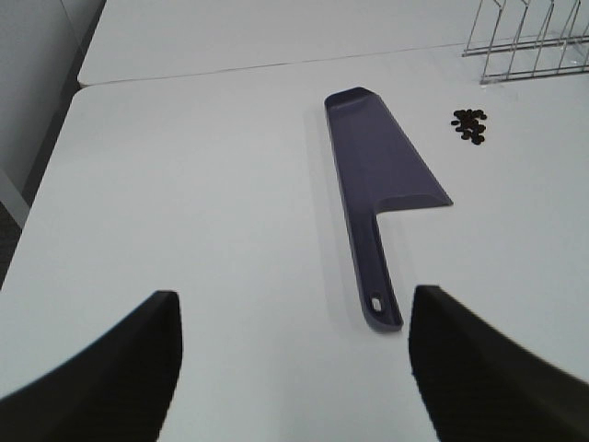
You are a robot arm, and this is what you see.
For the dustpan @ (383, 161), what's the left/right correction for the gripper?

From here, 4.3 in right.

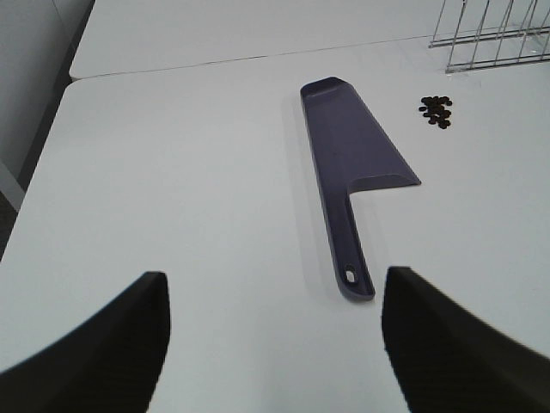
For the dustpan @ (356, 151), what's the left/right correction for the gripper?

From here, 4.2 in right.

